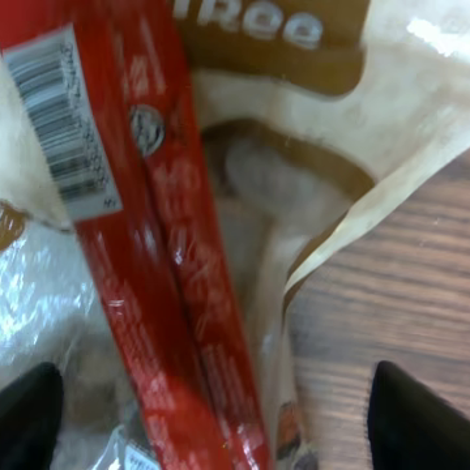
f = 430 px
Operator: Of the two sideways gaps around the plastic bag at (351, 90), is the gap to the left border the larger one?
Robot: Yes.
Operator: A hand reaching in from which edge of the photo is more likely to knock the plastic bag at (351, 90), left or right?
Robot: Right.
